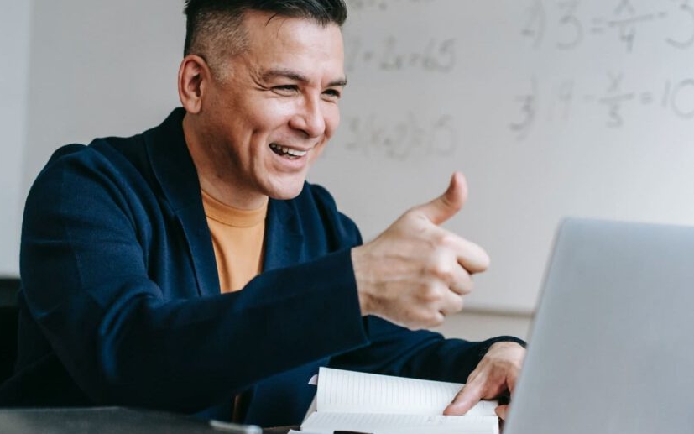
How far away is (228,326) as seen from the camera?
0.86 meters

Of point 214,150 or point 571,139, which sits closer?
point 214,150

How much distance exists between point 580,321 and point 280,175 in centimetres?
80

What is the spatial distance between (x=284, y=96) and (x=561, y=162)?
1101 mm

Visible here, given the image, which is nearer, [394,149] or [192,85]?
[192,85]

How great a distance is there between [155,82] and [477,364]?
2.12 m

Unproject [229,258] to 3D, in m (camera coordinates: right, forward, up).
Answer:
(-0.18, 1.44, -0.06)

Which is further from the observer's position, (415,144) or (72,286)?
(415,144)

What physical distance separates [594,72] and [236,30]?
1161 mm

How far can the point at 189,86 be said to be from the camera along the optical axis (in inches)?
57.2

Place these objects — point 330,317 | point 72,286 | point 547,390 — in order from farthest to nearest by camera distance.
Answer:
point 72,286
point 330,317
point 547,390

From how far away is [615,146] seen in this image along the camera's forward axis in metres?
2.25

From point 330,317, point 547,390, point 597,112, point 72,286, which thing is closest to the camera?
point 547,390

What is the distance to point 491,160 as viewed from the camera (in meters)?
2.43

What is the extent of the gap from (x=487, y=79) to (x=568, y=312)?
6.02 feet

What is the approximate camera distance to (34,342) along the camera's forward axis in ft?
3.96

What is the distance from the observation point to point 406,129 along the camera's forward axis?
8.47 ft

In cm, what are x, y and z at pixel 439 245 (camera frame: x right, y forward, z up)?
(8, 81, -2)

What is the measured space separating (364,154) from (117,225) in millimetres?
1562

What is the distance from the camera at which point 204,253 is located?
1302 mm

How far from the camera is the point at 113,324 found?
36.8 inches

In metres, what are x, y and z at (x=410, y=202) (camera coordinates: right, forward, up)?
(0.17, 2.57, 0.04)

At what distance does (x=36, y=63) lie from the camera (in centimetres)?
329
